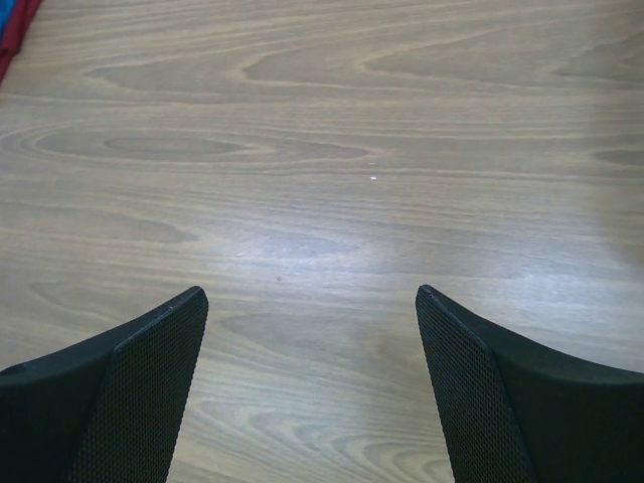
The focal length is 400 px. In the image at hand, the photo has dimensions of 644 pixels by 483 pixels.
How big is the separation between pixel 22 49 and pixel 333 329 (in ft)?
1.556

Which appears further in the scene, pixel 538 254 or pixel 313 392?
pixel 313 392

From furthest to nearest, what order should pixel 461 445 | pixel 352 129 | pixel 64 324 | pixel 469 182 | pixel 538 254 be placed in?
pixel 64 324 > pixel 352 129 > pixel 469 182 > pixel 538 254 > pixel 461 445

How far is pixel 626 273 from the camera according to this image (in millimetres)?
232

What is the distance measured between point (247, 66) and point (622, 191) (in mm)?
296

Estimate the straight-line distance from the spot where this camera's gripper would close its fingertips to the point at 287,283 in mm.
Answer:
151

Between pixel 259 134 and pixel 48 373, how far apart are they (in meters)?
0.280

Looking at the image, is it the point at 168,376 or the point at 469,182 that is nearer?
the point at 168,376

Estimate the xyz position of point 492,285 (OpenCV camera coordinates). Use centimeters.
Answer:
(10.8, 2.7, 25.4)

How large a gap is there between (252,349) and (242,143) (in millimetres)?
168

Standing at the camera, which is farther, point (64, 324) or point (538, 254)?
point (64, 324)

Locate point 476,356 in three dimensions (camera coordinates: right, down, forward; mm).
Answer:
(36, 27, 93)

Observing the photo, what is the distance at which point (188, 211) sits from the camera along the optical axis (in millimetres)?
337

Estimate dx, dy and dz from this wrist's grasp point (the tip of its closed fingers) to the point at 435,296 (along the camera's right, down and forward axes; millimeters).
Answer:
(42, -2, -19)

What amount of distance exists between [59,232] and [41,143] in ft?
0.347

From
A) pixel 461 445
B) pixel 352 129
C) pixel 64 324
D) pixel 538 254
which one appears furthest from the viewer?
pixel 64 324

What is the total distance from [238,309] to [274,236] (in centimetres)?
6.3

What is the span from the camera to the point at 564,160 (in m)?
0.252

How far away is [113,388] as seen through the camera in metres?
0.086

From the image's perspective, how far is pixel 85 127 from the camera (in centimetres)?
39.2

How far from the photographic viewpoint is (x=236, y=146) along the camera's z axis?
1.088ft

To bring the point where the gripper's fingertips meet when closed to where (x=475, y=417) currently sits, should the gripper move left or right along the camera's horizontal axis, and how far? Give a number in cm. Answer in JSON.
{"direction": "right", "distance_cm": 4.2}

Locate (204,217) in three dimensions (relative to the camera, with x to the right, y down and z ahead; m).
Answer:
(-0.101, -0.022, 0.331)

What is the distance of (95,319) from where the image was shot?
350mm

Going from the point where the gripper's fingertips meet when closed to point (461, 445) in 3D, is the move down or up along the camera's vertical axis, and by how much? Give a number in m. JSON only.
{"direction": "down", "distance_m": 0.034}

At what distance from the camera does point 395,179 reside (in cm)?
28.5

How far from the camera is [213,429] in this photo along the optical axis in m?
0.298
